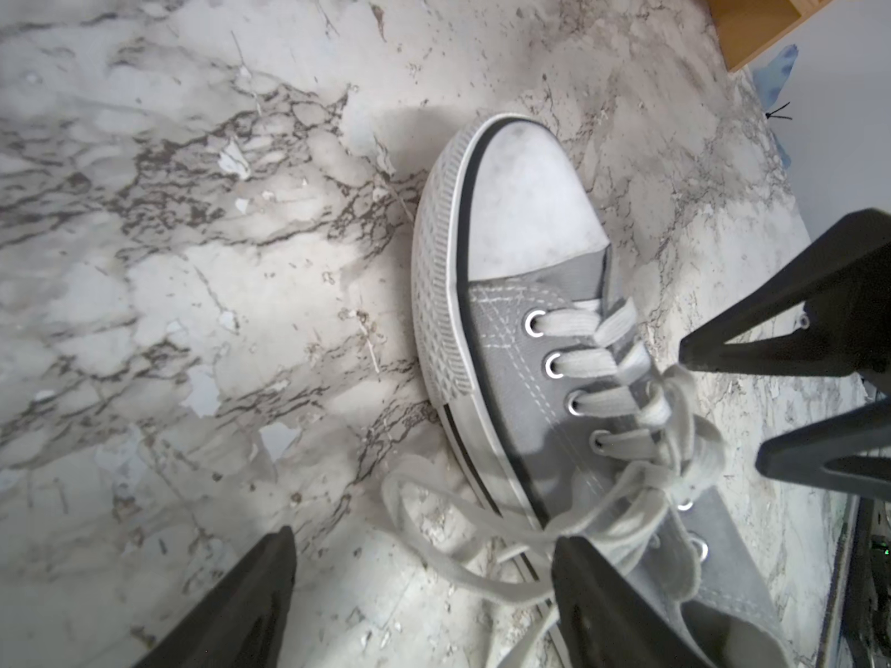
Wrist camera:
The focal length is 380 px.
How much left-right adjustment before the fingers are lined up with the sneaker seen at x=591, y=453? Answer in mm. About 58 mm right, I think.
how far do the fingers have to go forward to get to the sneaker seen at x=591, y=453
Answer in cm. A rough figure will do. Estimated 4 cm.
